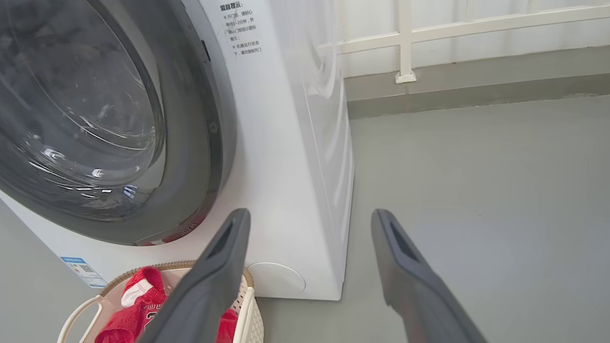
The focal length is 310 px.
(1) Can you tell me whether the spot at pixel (322, 171) or the spot at pixel (282, 313) is closer to the camera?
Solution: The spot at pixel (322, 171).
(2) Can you tell me whether the spot at pixel (14, 112) or the spot at pixel (25, 328) is closer to the camera?
Solution: The spot at pixel (14, 112).
(3) Can you tell me whether the spot at pixel (275, 136) or the spot at pixel (135, 310) is closer to the camera?
Solution: The spot at pixel (275, 136).
(4) i need the depth for the spot at pixel (130, 260)
Solution: Approx. 21.6 inches.
(5) distance the spot at pixel (25, 328) and the spot at pixel (322, 171)
Solution: Approx. 29.1 inches.
(6) Between the spot at pixel (282, 313) and the spot at pixel (135, 310), what's the distance?
Solution: Approx. 9.3 inches.
(7) What's the as-the-crow-flies distance from the spot at pixel (275, 136) to the spot at pixel (14, 112)?
Solution: Approx. 15.4 inches.
